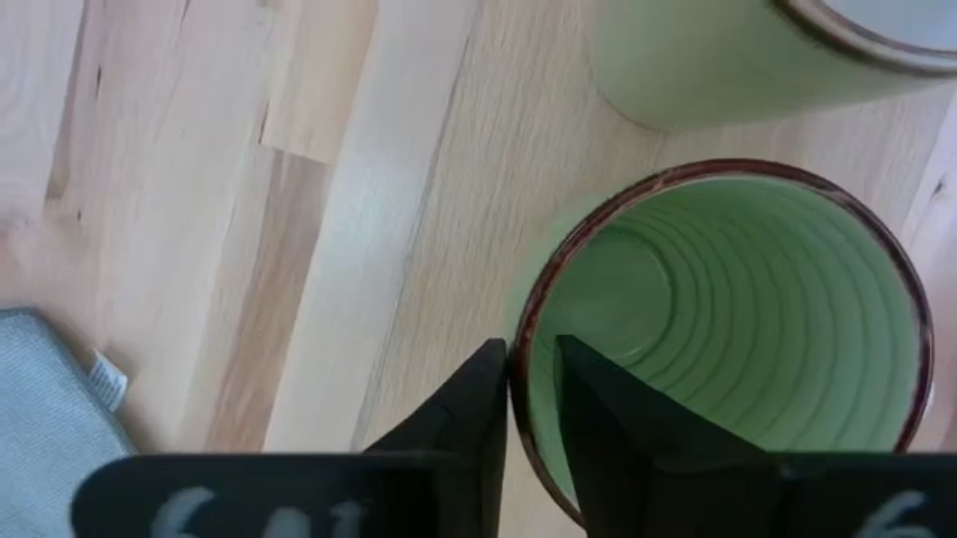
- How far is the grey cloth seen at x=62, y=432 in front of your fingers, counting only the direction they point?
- 10 cm
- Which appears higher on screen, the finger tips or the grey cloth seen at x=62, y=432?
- the finger tips
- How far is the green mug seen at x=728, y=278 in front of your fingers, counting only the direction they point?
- 5 cm
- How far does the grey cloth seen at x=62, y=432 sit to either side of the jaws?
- left by 22 cm
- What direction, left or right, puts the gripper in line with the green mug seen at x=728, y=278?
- right
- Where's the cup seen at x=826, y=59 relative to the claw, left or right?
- right
